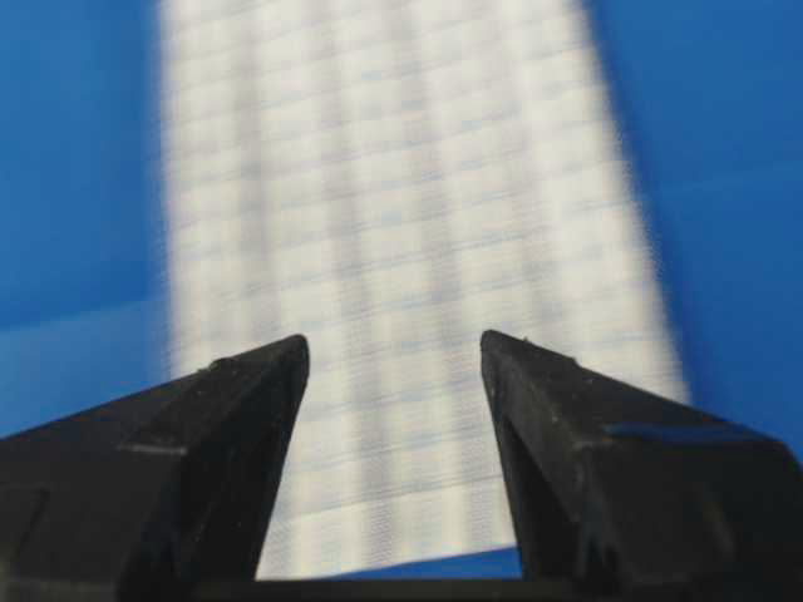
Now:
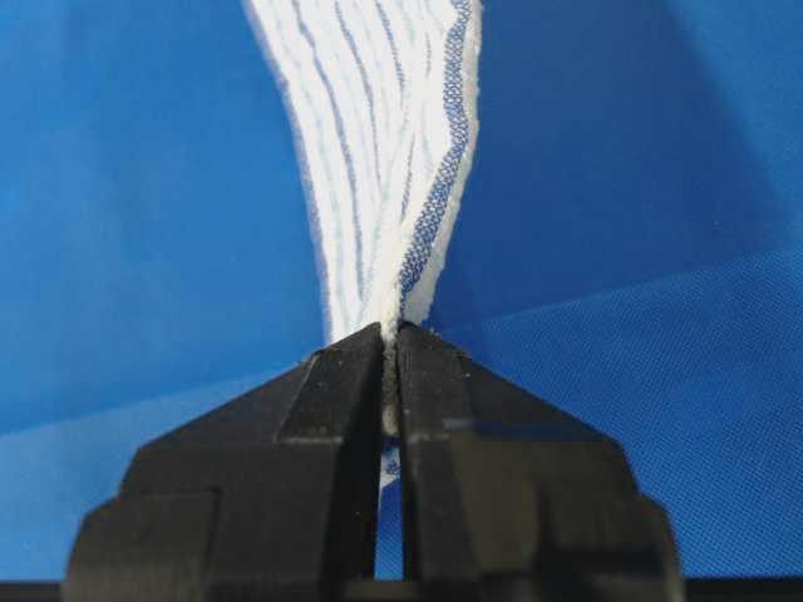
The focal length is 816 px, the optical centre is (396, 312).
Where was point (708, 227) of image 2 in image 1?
out of view
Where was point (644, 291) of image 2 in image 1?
[771, 170]
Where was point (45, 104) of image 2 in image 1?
out of view
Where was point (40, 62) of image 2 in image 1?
out of view
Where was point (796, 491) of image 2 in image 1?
out of view
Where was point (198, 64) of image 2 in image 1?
out of view
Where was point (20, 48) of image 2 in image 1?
out of view
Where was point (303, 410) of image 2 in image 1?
on the gripper
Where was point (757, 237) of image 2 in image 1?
out of view
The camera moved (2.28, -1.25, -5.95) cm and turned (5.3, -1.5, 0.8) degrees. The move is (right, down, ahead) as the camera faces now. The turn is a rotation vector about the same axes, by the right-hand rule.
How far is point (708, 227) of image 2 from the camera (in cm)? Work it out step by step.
Same point in image 1: out of view, so can't triangulate
Depth: about 29.0 cm
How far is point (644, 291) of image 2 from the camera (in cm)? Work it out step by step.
Same point in image 1: (771, 170)
Lens distortion: small
With the camera's turn undone = (771, 170) rotated by (-5.3, 1.5, -0.8) degrees = (791, 240)
Parallax in x = 791 - 644 = 147 px
Pixels from centre = 791 - 396 = 395 px
Depth = (focal length * move right - pixels from centre * move ahead) / parallax = (816 * 2.28 - 395 * (-5.95)) / 147 = (1860.48 - (-2350.25)) / 147 = 4210.73 / 147 = 28.6 cm
